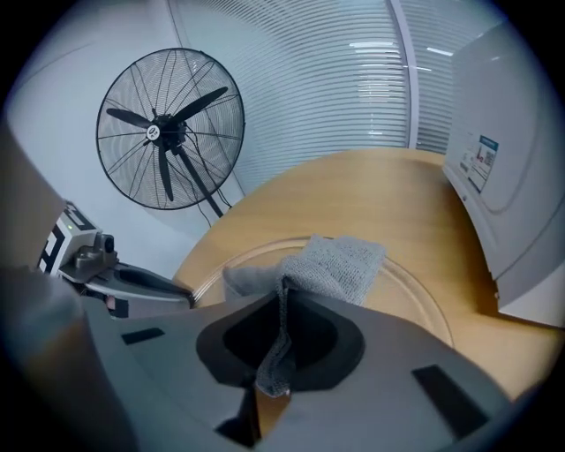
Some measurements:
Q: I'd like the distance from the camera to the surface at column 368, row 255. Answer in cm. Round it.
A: 11 cm
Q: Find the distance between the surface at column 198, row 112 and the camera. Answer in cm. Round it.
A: 41 cm
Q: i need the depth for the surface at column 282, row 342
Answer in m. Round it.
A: 0.09 m
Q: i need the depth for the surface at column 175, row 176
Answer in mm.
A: 551 mm
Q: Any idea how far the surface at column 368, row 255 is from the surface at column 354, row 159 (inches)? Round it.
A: 13 in
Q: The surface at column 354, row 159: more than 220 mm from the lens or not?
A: yep
